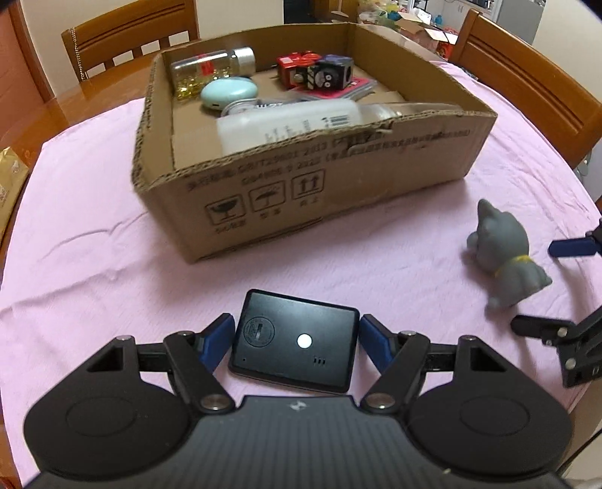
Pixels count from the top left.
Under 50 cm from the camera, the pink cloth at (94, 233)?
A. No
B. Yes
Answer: B
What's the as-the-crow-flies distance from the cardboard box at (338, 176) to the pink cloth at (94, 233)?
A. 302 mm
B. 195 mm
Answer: B
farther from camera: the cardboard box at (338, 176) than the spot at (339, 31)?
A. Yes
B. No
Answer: B
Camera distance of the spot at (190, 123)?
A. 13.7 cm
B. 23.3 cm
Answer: B
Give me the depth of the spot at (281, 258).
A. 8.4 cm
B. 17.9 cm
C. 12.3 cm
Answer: B
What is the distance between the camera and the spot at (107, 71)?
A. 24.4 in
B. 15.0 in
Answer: B
